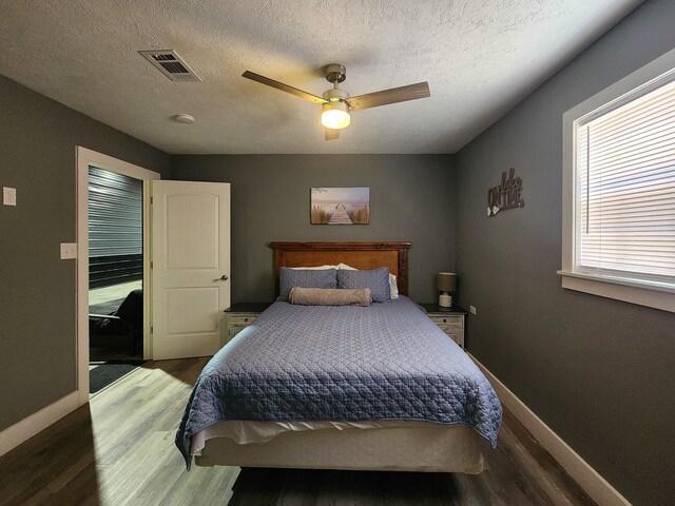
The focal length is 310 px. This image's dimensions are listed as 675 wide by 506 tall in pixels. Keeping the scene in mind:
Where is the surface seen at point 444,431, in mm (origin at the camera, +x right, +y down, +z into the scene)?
(553, 924, 1582)

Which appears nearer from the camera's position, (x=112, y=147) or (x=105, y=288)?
(x=112, y=147)

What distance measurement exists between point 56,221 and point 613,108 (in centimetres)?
369

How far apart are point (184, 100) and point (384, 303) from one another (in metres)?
2.51

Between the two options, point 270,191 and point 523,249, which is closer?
point 523,249

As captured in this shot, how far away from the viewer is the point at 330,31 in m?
1.56

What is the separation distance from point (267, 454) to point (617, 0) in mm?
2729

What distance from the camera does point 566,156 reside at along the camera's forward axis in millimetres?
1831

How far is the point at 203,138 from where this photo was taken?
10.6 ft

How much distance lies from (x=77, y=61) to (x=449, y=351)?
2825 millimetres

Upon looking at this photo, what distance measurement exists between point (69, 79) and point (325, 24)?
180 centimetres

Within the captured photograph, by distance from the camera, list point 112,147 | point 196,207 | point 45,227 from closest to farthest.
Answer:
point 45,227 < point 112,147 < point 196,207

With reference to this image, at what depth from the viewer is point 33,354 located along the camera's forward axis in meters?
2.17

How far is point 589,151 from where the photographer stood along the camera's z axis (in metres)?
1.73

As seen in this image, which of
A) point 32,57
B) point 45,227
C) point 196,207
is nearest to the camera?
point 32,57

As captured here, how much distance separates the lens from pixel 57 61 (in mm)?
1835

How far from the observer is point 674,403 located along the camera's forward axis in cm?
126

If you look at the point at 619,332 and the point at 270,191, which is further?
the point at 270,191

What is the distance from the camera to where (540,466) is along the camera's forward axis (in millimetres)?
1817

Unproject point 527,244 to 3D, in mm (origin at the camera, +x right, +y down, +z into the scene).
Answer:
(1407, -66, 2262)

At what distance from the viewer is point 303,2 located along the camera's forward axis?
1.38 m

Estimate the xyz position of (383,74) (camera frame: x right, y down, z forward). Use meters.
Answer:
(0.29, -1.14, 1.95)

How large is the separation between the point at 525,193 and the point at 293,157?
8.47 ft
